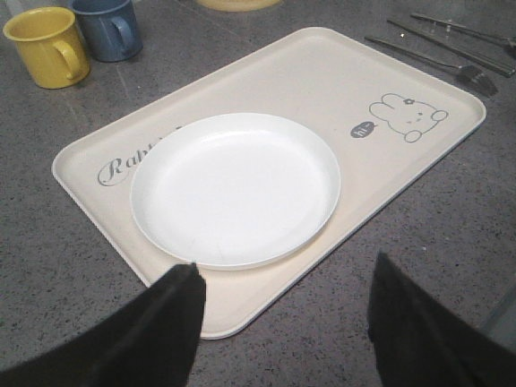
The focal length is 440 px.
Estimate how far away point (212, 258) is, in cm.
35.1
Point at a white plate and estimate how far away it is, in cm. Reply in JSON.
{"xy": [236, 190], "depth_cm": 40.2}
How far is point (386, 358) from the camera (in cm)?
10.8
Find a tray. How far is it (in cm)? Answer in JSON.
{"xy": [389, 118], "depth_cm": 47.0}
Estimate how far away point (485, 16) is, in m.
0.61
